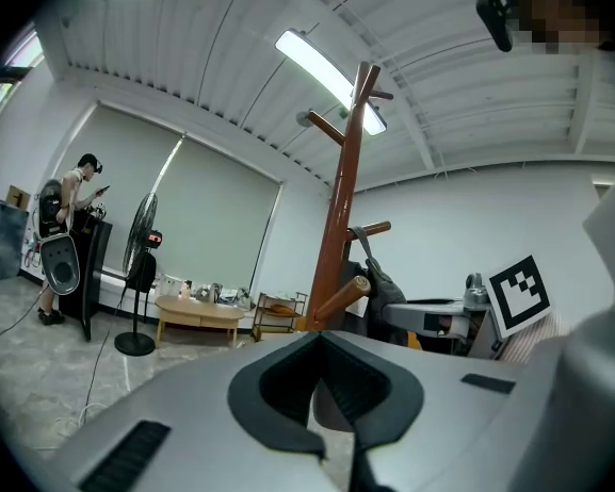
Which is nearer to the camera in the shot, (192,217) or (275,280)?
(192,217)

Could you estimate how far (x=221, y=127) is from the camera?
1.884m

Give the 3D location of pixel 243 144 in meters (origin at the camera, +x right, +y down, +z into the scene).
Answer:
(-0.954, -1.509, 2.104)

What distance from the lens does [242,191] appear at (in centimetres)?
235.6

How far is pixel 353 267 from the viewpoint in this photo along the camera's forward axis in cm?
23.0

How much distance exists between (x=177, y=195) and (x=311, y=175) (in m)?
2.185

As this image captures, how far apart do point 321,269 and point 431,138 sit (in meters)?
2.249

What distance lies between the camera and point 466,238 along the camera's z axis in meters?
1.266

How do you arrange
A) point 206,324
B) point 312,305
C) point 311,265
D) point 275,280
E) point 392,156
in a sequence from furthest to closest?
point 311,265, point 275,280, point 392,156, point 206,324, point 312,305

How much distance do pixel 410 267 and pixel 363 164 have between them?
64.99 inches

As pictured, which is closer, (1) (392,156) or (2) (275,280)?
(1) (392,156)

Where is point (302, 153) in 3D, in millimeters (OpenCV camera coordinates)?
(-96, -1462, 2368)

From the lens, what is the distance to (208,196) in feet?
6.814

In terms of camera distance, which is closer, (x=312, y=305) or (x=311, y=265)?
(x=312, y=305)

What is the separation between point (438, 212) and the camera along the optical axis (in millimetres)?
1583

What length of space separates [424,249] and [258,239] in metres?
2.336

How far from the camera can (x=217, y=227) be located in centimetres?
216.6

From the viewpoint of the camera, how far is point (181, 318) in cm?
129.2

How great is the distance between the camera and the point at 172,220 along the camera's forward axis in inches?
71.09

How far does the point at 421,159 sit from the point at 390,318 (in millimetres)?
2448

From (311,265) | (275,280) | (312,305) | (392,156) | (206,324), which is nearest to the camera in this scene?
(312,305)

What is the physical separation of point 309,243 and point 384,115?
7.153ft

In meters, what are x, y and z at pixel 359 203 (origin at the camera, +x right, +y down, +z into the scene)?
(0.887, -0.730, 2.629)
